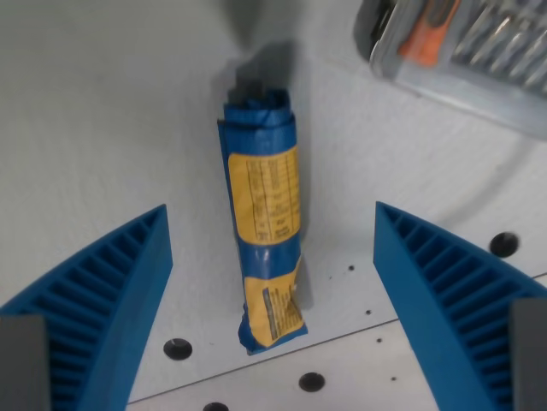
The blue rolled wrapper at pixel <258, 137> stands 3 centimeters high.
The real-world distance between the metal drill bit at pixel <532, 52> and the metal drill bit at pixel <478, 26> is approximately 3 centimeters.
